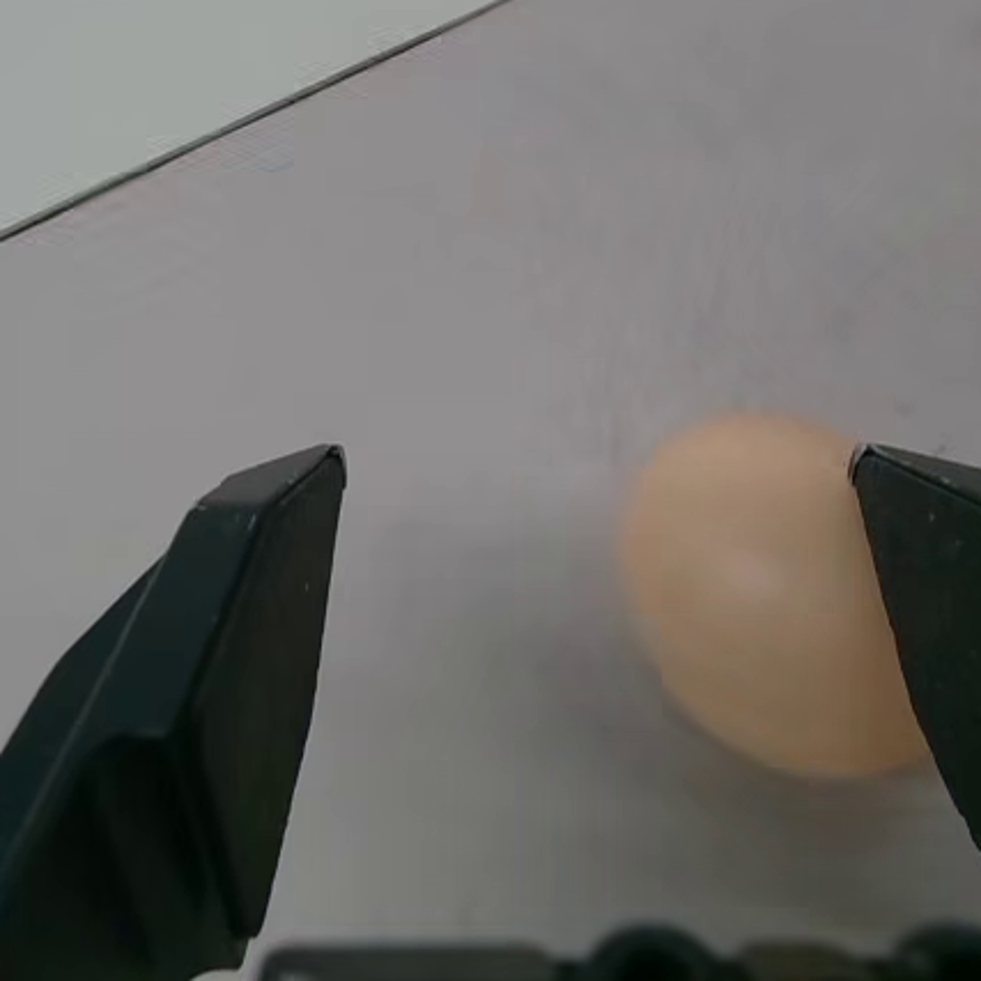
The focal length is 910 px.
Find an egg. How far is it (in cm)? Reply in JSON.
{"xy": [740, 543], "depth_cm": 10.3}
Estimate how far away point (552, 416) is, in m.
0.154
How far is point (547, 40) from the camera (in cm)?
19.7
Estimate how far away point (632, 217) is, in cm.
17.0
